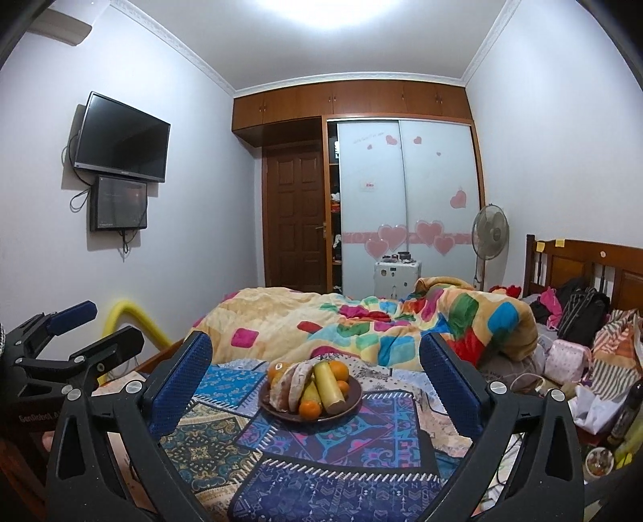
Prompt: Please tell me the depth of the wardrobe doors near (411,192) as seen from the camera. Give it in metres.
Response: Roughly 2.075 metres.

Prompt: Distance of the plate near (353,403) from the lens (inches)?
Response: It's roughly 14.7 inches from the lens.

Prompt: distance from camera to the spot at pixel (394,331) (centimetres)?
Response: Roughly 78.7 centimetres.

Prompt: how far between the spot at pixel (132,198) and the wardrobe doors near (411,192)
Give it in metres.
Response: It's about 2.171 metres.

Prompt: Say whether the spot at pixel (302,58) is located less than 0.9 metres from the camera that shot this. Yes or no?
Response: No.

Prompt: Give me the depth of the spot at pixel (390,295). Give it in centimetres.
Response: Roughly 185.6 centimetres from the viewpoint.

